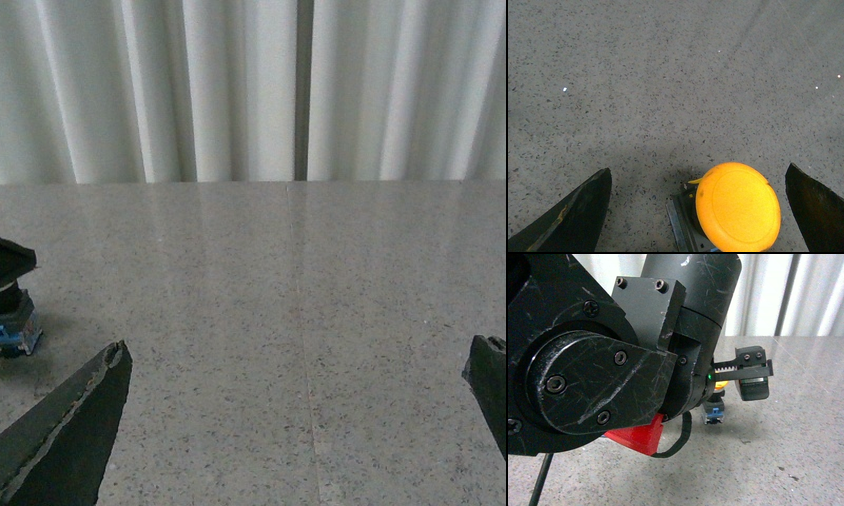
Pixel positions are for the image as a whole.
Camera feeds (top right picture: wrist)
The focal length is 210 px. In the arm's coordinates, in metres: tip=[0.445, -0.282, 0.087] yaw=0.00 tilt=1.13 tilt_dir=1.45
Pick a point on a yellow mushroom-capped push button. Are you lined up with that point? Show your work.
Yellow mushroom-capped push button: at (739, 207)
Spot straight below the gripper: (668, 198)
Offset right in the image ≈ 0.012 m
Offset up in the image ≈ -0.022 m
Image right, in the arm's axes = (cos(yaw), sin(yaw)) = (cos(0.00), sin(0.00)) = (1.000, 0.000)
Image up, in the arm's axes = (-sin(yaw), cos(yaw)) = (0.000, 1.000)
Move = offset right × image right + offset up × image up = 0.012 × (1.000, 0.000) + (-0.022) × (0.000, 1.000) = (0.012, -0.022) m
Target = tip + move = (0.445, -0.282) + (0.012, -0.022) = (0.457, -0.304) m
Length of the move = √(0.012² + (-0.022)²) = 0.025 m
Lined up (within 0.02 m)? 0.025 ≥ 0.02, so no
